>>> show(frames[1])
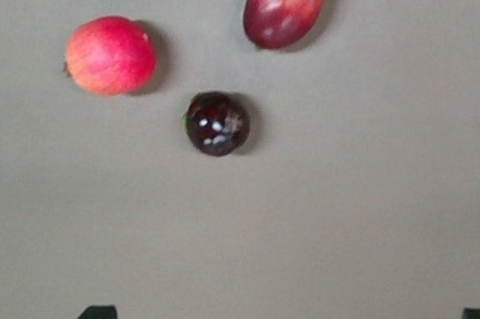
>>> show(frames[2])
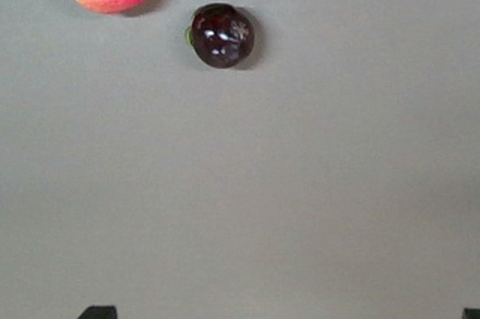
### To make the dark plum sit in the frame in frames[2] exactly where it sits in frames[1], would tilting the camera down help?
No.

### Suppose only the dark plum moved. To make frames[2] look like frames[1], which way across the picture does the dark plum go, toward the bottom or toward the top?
Toward the bottom.

